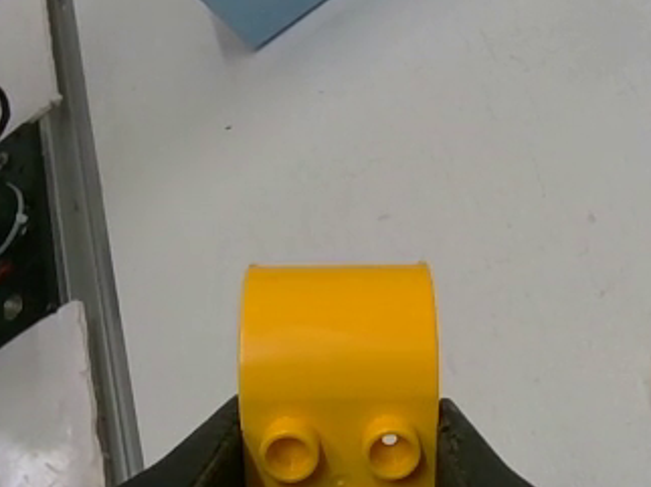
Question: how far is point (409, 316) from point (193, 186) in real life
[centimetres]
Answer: approx 45.6 centimetres

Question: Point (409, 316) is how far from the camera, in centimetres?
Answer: Point (409, 316) sits about 12.7 centimetres away.

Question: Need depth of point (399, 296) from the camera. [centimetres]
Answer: Roughly 13.0 centimetres.

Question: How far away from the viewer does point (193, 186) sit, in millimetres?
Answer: Roughly 568 millimetres.

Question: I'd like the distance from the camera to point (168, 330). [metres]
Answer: Roughly 0.525 metres.

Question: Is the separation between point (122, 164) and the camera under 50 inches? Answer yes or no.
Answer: Yes

